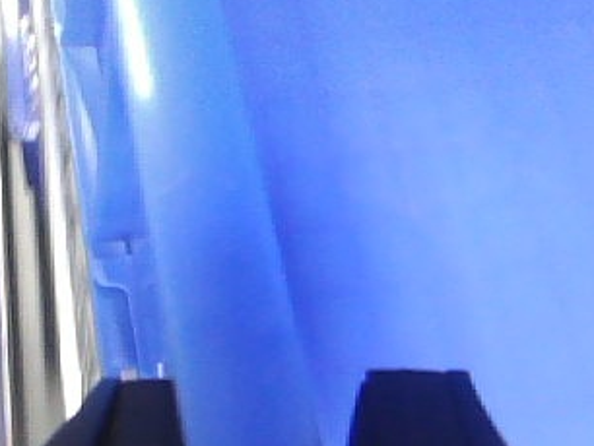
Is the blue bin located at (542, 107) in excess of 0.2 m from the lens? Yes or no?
Yes.
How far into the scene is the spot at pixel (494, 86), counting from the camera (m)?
Approx. 0.322 m.
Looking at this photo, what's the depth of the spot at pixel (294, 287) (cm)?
Approx. 32.2 cm.
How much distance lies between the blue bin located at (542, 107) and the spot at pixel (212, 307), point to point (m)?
Approx. 0.236 m.
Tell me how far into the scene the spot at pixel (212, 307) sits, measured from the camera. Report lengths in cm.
Approx. 11.1 cm.
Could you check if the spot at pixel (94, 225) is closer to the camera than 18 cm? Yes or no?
No.
